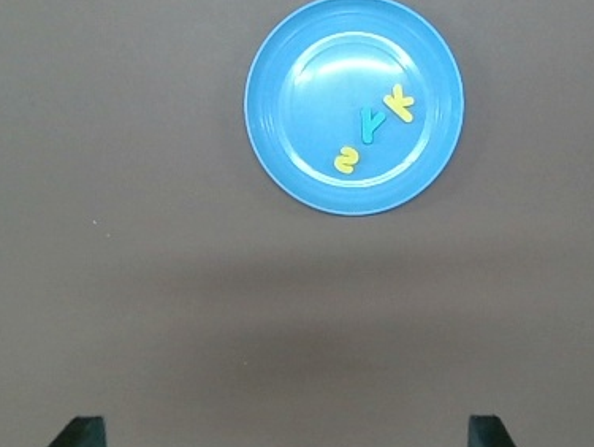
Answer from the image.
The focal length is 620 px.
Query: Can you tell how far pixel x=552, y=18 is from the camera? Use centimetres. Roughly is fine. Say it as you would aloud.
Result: fifty-four centimetres
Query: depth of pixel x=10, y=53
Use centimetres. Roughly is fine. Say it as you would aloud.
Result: fifty-eight centimetres
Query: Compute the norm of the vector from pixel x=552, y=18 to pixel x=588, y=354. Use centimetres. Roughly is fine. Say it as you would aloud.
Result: thirty-three centimetres
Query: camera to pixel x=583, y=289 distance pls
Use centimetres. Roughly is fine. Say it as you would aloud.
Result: fifty-eight centimetres
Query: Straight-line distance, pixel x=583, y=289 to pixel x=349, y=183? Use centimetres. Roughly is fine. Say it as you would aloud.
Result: twenty-five centimetres
